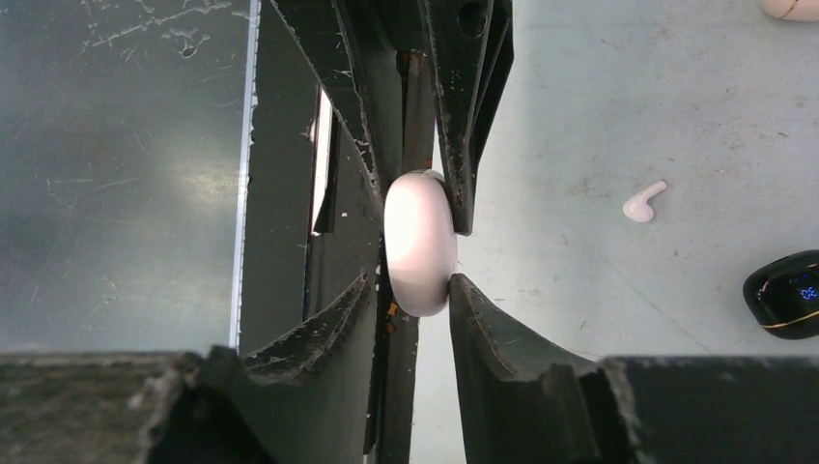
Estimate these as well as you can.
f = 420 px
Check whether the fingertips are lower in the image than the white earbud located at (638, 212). Yes.
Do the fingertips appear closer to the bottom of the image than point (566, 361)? No.
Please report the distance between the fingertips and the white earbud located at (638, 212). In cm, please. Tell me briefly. From the end effector fingertips to the white earbud located at (638, 212) it is 18.7 cm.
